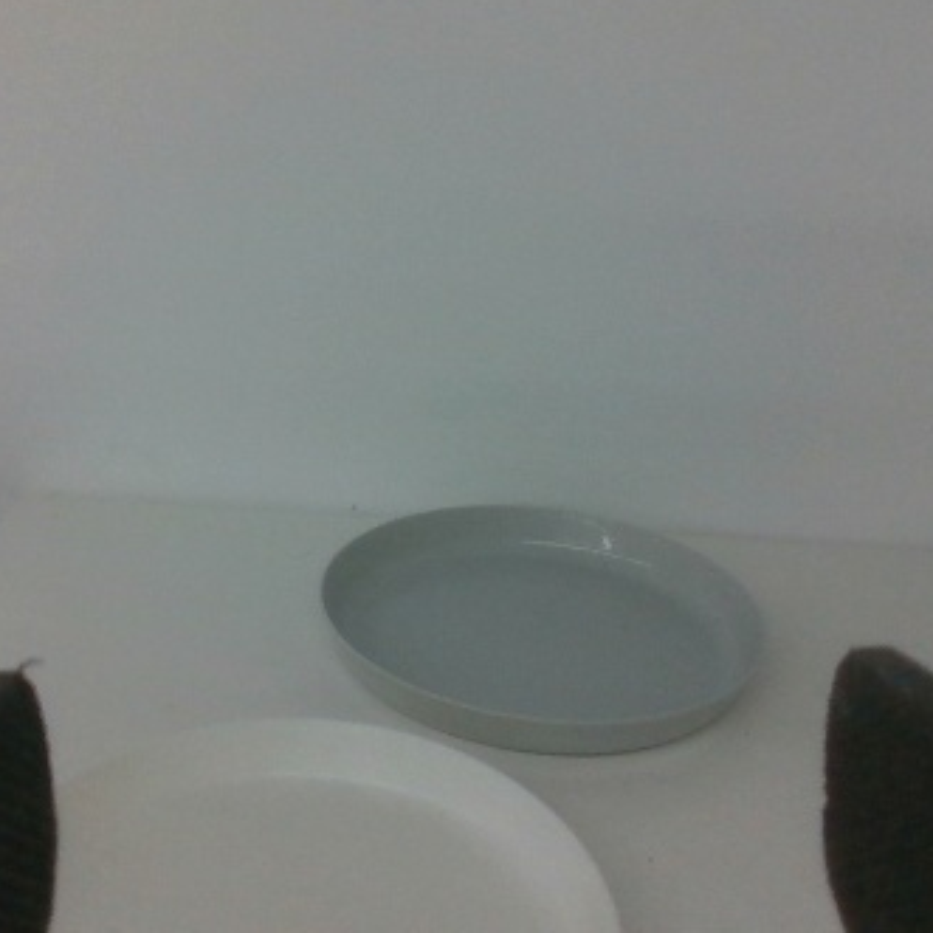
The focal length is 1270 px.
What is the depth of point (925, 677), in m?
0.108
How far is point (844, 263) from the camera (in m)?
0.608
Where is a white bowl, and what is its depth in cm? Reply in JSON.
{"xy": [317, 835], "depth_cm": 41.5}
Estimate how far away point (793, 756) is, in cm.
47.0
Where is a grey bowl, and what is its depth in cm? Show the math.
Location: (539, 618)
Endpoints: (323, 606), (763, 655)
Size in the image = √((763 − 323)² + (655 − 606)²) = 443 px
Real size ≈ 18.3 cm
Depth = focal length × real size ÷ size in the image = 1270 × 18.3 ÷ 443 = 52.5 cm
